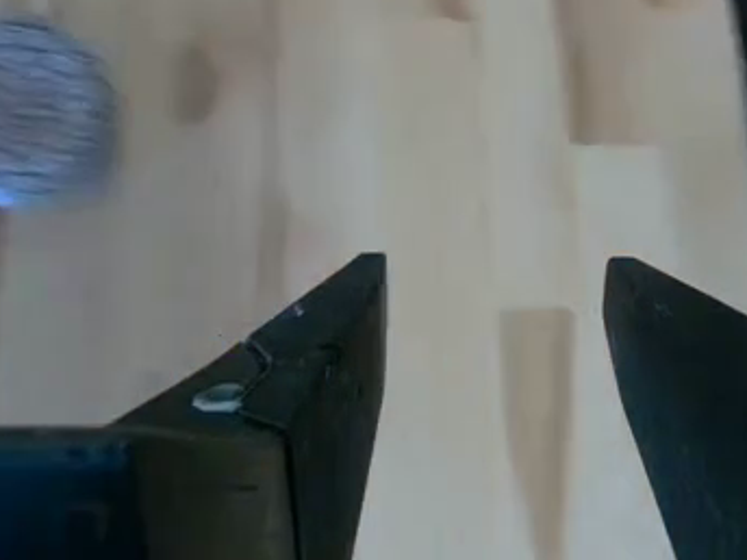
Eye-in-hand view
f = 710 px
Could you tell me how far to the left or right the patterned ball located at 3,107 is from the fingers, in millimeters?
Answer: It's 147mm left.
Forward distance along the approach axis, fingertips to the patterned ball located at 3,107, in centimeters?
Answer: 11.7cm from the fingertips.
